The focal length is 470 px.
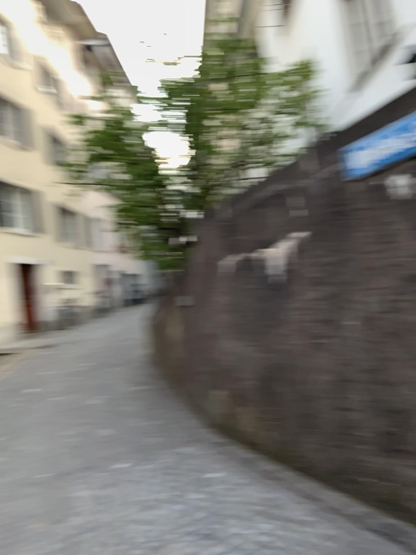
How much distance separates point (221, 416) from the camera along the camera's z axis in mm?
4230

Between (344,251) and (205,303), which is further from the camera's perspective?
(205,303)

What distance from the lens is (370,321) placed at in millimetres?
2678

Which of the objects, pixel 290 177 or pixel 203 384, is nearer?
pixel 290 177

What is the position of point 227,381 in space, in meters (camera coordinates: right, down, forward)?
(0.16, 0.93, 4.11)

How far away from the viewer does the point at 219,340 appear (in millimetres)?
4238

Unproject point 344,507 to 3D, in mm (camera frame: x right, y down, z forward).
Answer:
(798, 1361, 2738)

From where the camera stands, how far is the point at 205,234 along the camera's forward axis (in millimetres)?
4422

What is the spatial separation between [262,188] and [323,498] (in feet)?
7.25

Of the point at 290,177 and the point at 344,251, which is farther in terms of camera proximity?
the point at 290,177

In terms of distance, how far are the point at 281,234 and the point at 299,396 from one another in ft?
3.83

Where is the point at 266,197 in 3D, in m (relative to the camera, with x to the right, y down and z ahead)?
(0.44, -0.61, 3.59)

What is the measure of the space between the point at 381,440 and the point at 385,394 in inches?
10.5

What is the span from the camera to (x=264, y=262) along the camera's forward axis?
3.63m

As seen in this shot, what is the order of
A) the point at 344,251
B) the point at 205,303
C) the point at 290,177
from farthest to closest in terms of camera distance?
the point at 205,303
the point at 290,177
the point at 344,251

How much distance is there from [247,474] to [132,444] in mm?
1399

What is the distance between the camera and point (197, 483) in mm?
3391

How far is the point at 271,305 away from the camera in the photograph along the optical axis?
140 inches

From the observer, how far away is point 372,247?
2.66 meters

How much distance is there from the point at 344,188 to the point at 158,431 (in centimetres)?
303

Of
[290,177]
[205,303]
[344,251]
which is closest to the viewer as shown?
[344,251]

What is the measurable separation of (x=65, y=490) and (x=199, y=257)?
2300mm

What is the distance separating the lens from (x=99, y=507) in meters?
3.26
